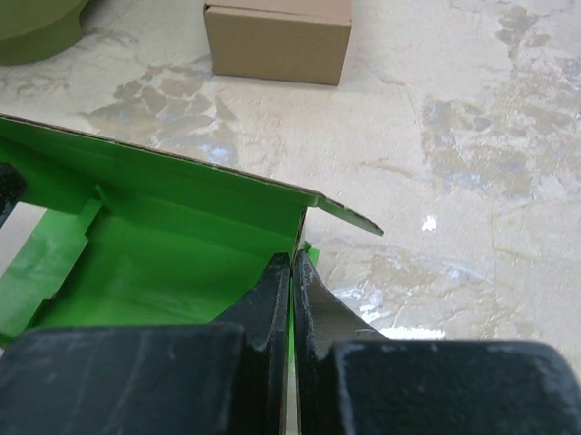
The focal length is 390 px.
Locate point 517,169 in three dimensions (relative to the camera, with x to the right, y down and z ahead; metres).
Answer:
(0.153, -0.032, 0.257)

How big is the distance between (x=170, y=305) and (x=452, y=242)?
0.165m

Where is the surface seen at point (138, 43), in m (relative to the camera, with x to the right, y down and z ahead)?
(-0.115, -0.131, 0.290)

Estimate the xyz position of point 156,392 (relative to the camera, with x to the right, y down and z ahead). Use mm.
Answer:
(-11, 14, 31)

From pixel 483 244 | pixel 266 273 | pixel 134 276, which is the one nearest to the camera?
pixel 266 273

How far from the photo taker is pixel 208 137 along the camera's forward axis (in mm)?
253

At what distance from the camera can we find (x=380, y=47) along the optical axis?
0.305 m

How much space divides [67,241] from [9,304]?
0.125ft

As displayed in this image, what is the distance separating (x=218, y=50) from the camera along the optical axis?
0.848ft

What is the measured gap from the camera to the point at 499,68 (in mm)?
303

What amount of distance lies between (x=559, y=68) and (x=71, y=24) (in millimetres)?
375

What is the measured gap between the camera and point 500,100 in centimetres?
28.6

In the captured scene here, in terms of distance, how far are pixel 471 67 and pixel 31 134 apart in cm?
29.9

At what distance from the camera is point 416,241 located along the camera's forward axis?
0.228 m

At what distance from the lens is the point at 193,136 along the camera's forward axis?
0.830ft

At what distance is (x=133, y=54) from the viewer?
28.4 centimetres

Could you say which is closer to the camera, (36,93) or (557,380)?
(557,380)

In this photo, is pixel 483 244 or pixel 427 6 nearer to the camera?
pixel 483 244

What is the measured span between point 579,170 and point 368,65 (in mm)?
166

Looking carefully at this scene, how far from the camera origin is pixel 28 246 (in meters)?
0.191

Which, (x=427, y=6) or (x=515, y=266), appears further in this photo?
(x=427, y=6)

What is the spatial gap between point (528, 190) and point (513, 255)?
0.051 meters

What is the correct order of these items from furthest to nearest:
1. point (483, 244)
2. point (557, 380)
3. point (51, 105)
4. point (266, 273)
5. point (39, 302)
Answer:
point (51, 105) > point (483, 244) > point (39, 302) > point (266, 273) > point (557, 380)
